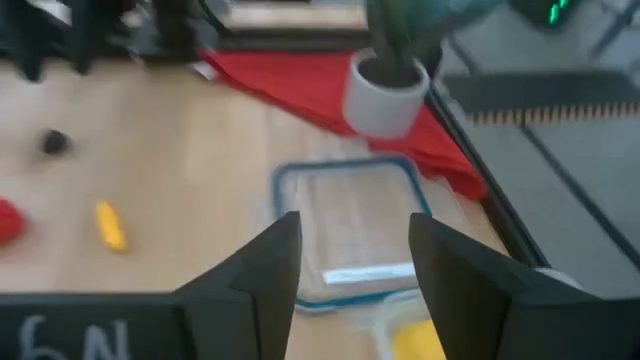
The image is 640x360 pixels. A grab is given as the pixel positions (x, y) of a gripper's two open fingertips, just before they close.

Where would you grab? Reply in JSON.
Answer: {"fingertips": [[32, 155], [78, 135]]}

